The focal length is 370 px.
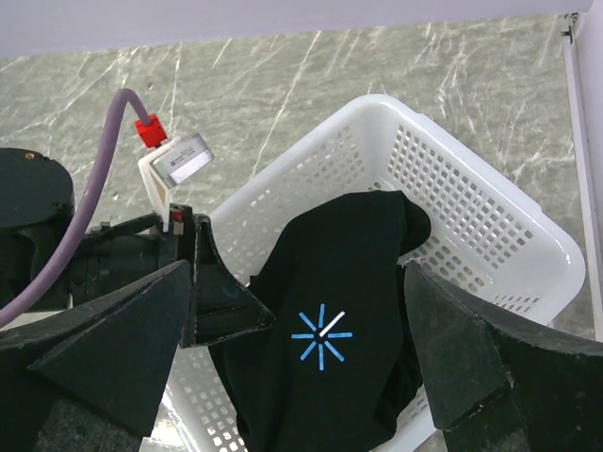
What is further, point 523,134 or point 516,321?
point 523,134

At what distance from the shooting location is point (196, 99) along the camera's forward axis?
1.882 feet

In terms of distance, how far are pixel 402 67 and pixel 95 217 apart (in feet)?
1.605

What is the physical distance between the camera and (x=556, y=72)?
45.8 cm

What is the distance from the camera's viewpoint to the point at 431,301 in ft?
0.379

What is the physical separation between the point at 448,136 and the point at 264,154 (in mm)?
254

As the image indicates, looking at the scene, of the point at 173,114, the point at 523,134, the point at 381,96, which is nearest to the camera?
the point at 381,96

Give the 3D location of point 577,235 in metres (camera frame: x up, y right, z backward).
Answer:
(-0.013, 0.288, -0.392)

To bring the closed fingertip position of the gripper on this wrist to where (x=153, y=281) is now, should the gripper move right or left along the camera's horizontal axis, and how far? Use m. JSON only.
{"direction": "left", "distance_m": 0.045}

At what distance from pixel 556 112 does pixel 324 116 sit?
285 mm

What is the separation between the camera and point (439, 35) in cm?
51.5

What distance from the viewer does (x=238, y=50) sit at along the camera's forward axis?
23.20 inches

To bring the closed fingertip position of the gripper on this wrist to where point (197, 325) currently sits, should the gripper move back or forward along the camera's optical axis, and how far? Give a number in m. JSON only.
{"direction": "forward", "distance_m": 0.124}

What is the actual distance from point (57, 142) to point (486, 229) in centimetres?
65.8

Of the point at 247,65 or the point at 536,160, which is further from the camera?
the point at 247,65

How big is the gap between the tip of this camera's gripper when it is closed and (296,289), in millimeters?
185

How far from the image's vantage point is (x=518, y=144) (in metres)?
0.438

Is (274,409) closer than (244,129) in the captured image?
Yes

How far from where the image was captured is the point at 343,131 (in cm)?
38.7

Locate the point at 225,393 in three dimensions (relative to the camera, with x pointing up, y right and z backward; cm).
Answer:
(-16.8, -8.2, -36.5)

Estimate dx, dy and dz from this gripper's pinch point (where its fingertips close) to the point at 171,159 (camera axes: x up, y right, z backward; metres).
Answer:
(0.063, -0.089, -0.105)

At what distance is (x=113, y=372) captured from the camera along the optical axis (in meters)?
0.092

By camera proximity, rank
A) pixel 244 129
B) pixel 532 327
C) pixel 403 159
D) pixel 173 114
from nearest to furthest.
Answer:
pixel 532 327 < pixel 403 159 < pixel 244 129 < pixel 173 114

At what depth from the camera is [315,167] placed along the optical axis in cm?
39.8

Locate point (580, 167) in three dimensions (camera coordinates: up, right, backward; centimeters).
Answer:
(6.5, 30.9, -41.5)

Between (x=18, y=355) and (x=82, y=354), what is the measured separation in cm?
1.8

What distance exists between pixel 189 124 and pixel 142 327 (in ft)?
1.652
